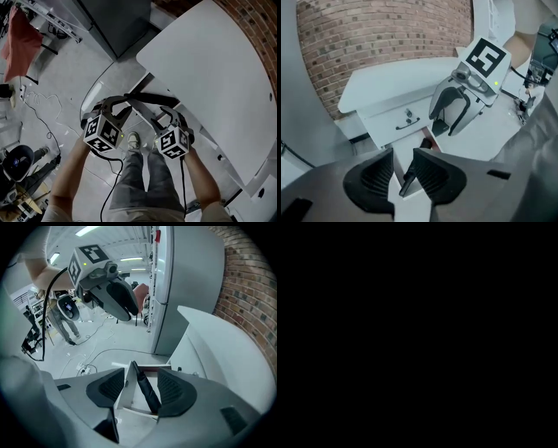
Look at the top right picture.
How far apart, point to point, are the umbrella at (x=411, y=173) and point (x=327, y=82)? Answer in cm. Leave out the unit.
84.3
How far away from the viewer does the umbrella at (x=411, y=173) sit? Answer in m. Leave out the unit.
0.367
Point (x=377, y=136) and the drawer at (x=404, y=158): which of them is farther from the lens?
drawer at (x=404, y=158)
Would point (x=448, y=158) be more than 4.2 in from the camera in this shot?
no
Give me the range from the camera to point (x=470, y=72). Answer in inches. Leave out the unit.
6.3
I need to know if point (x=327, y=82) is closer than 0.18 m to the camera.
no
